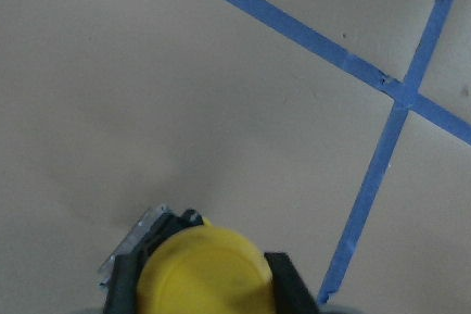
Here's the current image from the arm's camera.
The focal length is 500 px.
Operator: In this image, how far are the gripper's fingertips from the yellow cap?
Robot: About 25 millimeters.
